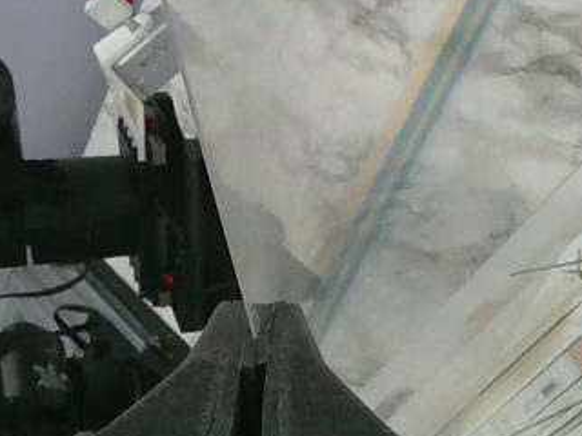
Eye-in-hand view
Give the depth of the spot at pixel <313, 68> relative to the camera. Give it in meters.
0.56

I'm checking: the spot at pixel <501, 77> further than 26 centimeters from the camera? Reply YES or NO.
YES

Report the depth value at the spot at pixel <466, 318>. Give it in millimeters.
431

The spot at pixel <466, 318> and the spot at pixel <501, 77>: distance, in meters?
0.15

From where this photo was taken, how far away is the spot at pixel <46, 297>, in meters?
0.78

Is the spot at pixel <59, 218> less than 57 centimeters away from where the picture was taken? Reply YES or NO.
YES

